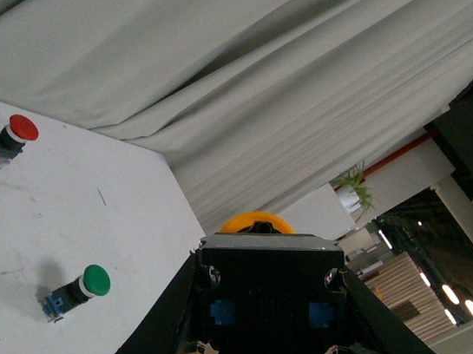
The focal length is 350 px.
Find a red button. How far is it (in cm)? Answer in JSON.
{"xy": [24, 129], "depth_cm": 42.8}
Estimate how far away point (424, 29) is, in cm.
84.6
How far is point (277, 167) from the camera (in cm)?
130.3
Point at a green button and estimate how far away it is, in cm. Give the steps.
Position in the image: (95, 278)
Opposite edges: (96, 265), (96, 294)
Size in the image = 294 - 265 = 29 px
True size ≈ 3.4 cm
Depth = focal length · true size / size in the image = 350 · 3.4 / 29 = 41.0 cm
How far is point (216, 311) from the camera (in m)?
0.080
